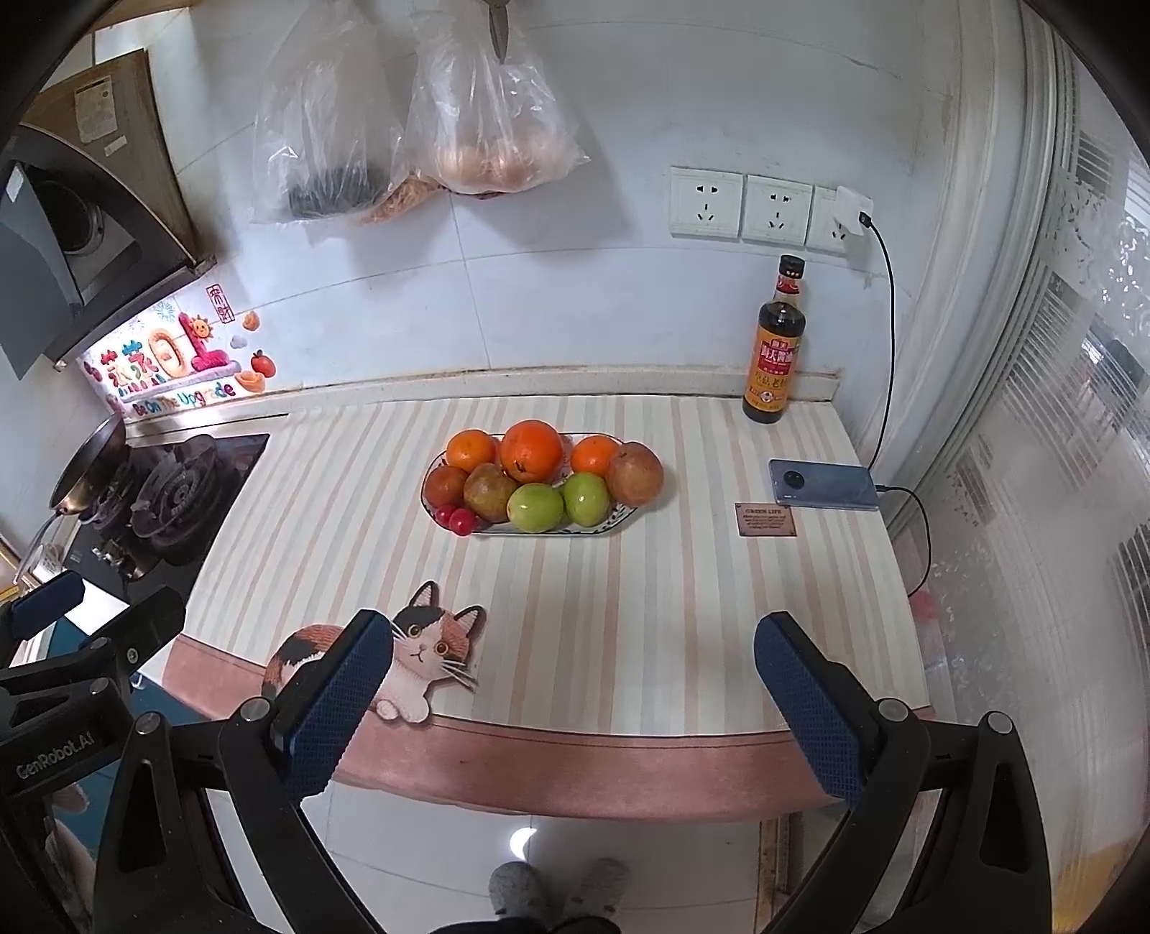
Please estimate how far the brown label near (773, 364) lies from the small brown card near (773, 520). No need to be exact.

It comes to 204 mm.

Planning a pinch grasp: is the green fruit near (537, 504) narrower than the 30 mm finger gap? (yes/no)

No.

